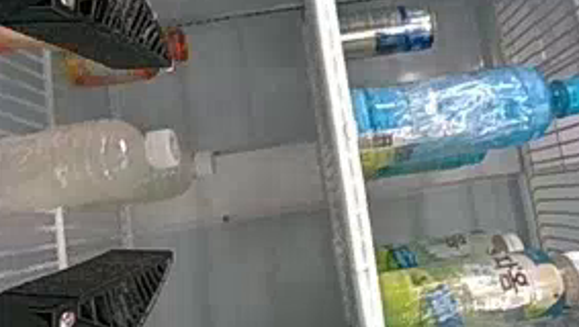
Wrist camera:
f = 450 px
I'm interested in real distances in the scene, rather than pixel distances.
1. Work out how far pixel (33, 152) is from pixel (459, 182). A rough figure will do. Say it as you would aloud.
Five hundred eleven millimetres.
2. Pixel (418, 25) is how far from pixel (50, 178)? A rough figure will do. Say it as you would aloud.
Three hundred eighty-six millimetres.
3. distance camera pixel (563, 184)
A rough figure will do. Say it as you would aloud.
Five hundred forty-one millimetres.
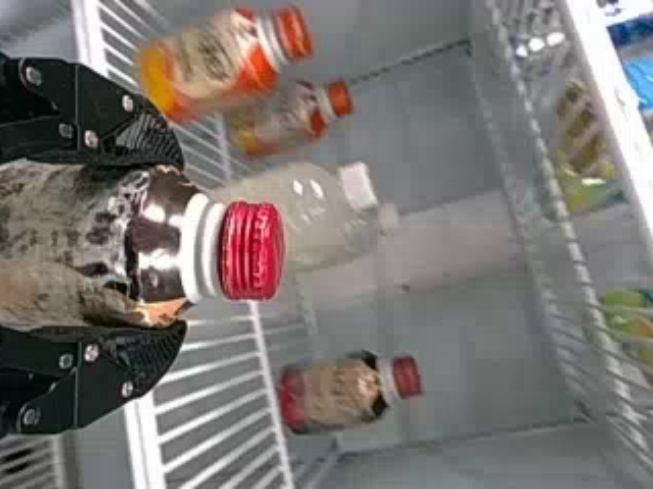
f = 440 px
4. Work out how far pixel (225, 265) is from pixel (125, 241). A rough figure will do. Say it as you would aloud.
Thirty-five millimetres.
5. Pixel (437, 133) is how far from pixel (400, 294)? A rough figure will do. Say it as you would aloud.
Two hundred fifteen millimetres.
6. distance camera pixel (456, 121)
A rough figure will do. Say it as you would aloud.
Five hundred sixty-eight millimetres.
